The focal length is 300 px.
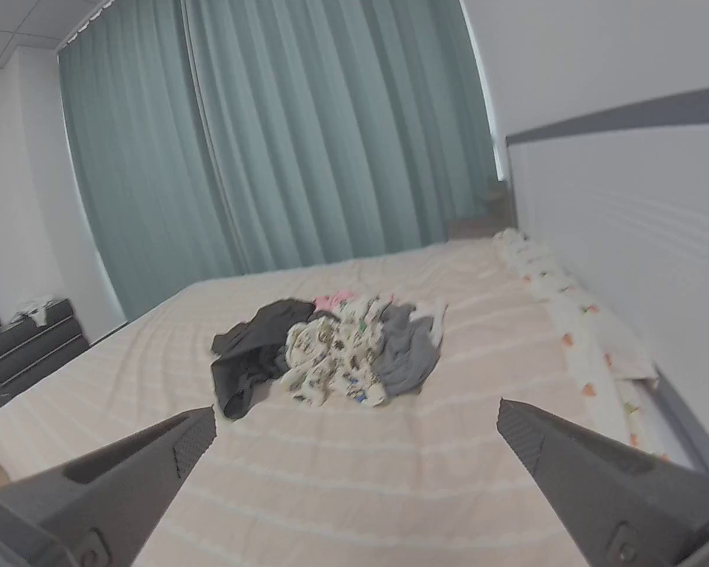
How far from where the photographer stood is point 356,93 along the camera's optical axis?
1490 mm

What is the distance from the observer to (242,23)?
4.634 feet

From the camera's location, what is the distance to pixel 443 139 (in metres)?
1.547

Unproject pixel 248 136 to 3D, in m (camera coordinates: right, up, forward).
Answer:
(-0.661, 0.908, 1.684)

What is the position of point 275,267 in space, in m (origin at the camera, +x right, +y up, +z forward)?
(-0.534, 0.106, 1.989)

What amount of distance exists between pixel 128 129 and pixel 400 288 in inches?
94.60

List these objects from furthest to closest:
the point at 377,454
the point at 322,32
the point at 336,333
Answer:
the point at 322,32 > the point at 336,333 > the point at 377,454

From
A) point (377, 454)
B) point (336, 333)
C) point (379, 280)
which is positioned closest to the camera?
point (377, 454)

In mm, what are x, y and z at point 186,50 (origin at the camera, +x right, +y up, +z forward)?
(-1149, 1565, 1523)

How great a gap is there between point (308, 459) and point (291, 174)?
1608mm

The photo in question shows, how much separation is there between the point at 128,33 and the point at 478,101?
2642 millimetres

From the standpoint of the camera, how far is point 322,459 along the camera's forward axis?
0.472 meters

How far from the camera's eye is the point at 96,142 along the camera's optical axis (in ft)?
6.278

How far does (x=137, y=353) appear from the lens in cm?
100.9

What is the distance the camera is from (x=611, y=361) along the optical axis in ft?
1.317

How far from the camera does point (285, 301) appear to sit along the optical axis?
0.926 meters

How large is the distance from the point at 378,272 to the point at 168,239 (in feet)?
5.829

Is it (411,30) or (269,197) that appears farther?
(269,197)

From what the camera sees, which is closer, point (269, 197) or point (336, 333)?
point (336, 333)

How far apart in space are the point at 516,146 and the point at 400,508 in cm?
126.0

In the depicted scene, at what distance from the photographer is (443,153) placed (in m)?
1.581

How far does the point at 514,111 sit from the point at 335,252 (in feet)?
4.116

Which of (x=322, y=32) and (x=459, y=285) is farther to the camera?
(x=322, y=32)
